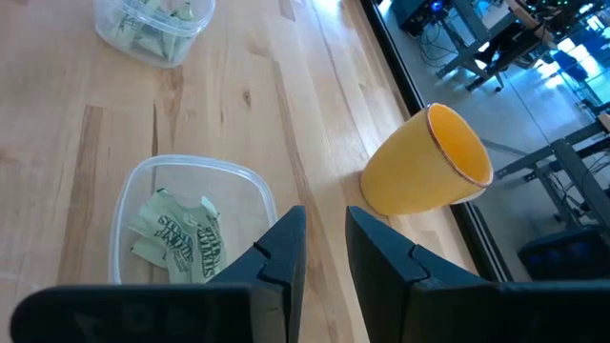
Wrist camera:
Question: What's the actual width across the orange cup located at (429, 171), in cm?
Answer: I'd say 7.9 centimeters.

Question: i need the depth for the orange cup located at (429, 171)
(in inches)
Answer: The orange cup located at (429, 171) sits about 10.0 inches away.

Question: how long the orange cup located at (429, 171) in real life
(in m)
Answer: I'd say 0.120 meters.

